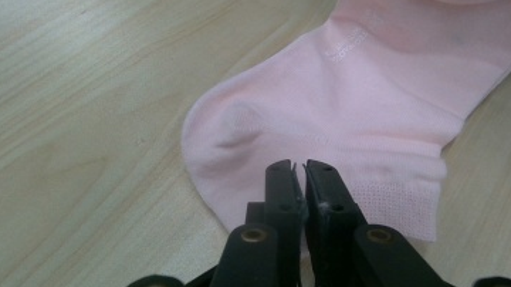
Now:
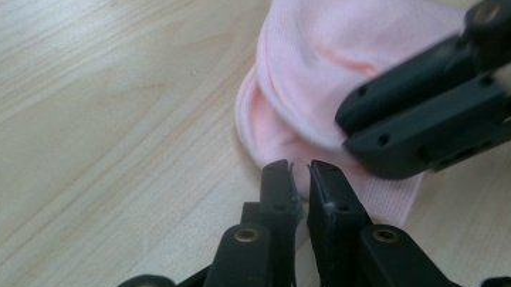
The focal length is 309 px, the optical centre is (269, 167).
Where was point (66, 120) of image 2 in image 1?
[2, 205]
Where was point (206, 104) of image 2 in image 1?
[151, 177]
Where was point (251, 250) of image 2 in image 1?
on the gripper
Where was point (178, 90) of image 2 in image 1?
[122, 162]
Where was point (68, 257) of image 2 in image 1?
out of view
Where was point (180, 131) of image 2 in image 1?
[122, 210]
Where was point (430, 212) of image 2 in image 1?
out of view
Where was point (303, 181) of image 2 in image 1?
hidden
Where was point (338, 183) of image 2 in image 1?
on the gripper
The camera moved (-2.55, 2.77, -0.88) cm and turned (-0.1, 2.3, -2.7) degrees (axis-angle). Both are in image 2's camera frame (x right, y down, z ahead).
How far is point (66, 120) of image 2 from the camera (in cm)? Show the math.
Match in image 1: (2, 205)
Lens distortion: small
Corrected for the turn = (2, 205) rotated by (0.1, -2.3, 2.7) degrees = (-22, 192)
Disparity in x = -22 - 66 = -88 px
Pixels from centre = -22 - 269 = -291 px
Depth = (focal length * move right - pixels from centre * move ahead) / disparity = (309 * (-2.55) - (-291) * (-0.88)) / (-88) = (-787.95 - 256.08) / (-88) = -1044.03 / (-88) = 11.9 cm
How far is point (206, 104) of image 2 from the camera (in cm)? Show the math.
Match in image 1: (151, 177)
Lens distortion: small
Corrected for the turn = (151, 177) rotated by (0.1, -2.3, 2.7) degrees = (136, 171)
Disparity in x = 136 - 206 = -70 px
Pixels from centre = 136 - 269 = -133 px
Depth = (focal length * move right - pixels from centre * move ahead) / disparity = (309 * (-2.55) - (-133) * (-0.88)) / (-70) = (-787.95 - 117.04) / (-70) = -904.99 / (-70) = 12.9 cm
